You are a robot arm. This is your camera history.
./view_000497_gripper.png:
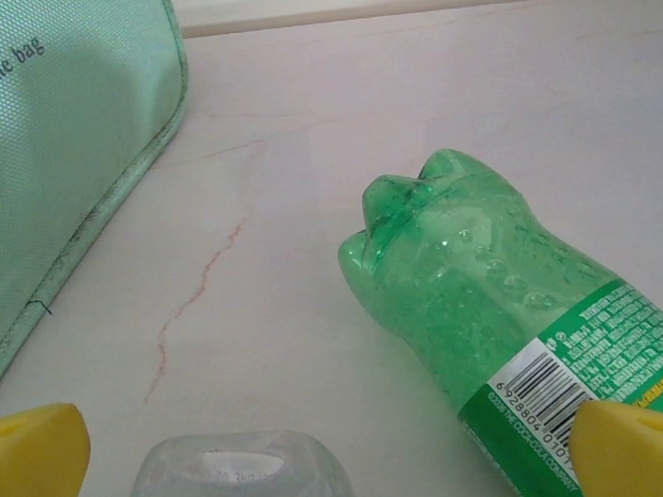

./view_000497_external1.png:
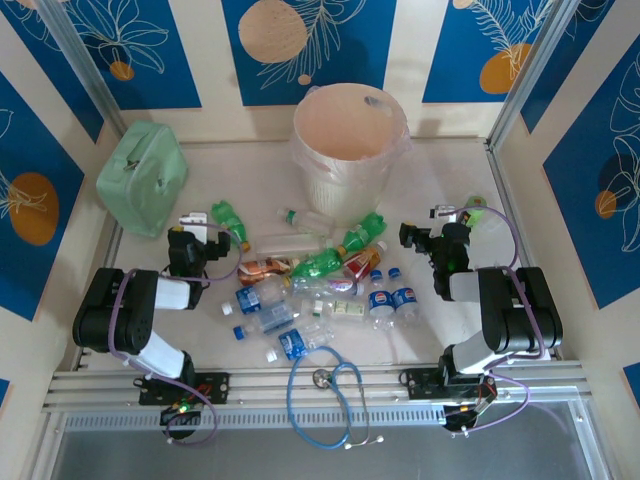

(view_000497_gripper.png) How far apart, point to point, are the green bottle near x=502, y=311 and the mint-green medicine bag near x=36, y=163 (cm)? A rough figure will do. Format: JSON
{"value_cm": 18}
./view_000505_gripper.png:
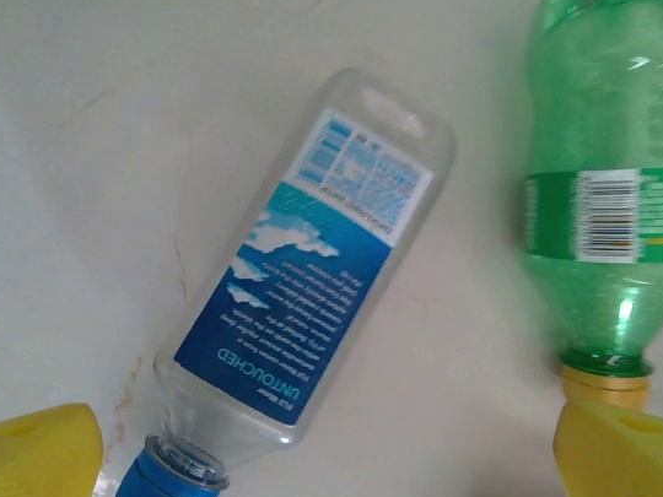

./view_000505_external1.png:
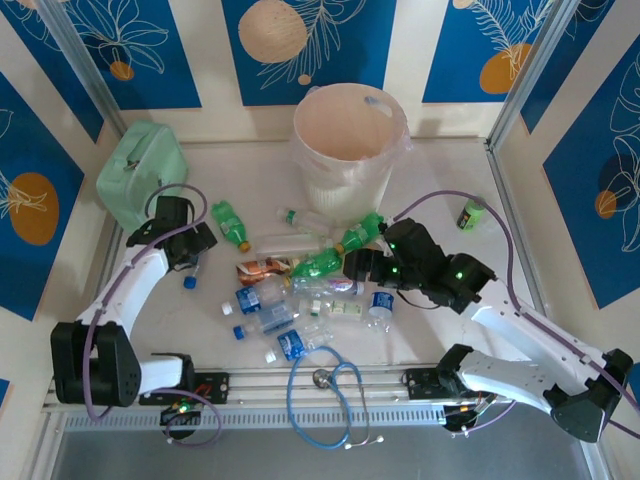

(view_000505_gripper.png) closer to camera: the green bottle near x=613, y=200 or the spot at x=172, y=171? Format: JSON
{"value": "green bottle near x=613, y=200"}
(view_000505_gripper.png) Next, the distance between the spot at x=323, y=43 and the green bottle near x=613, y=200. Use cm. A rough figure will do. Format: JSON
{"value_cm": 12}
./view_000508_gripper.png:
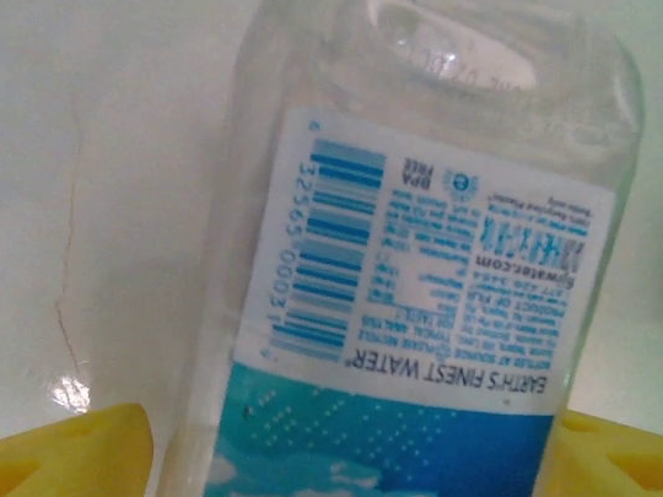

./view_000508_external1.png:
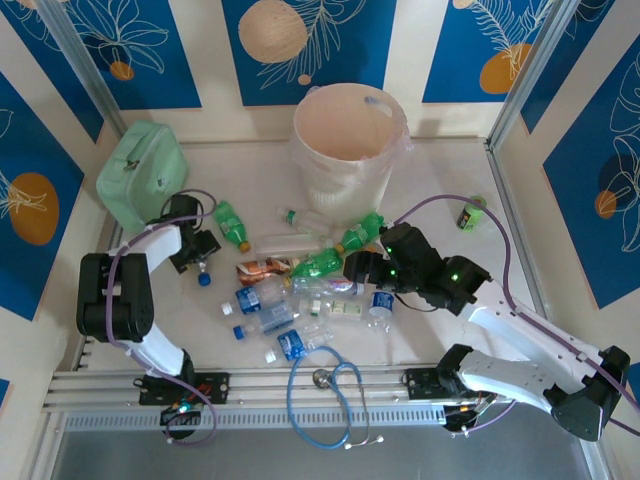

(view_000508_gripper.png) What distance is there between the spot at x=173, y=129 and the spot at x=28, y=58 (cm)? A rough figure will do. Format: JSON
{"value_cm": 3}
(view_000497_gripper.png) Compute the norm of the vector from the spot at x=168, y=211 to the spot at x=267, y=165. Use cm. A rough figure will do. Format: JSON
{"value_cm": 6}
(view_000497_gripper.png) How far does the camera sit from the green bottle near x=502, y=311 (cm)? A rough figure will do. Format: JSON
{"value_cm": 12}
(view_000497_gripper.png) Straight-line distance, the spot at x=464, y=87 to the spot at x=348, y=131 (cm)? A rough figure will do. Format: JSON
{"value_cm": 8}
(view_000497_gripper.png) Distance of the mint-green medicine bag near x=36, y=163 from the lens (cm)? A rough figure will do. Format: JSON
{"value_cm": 19}
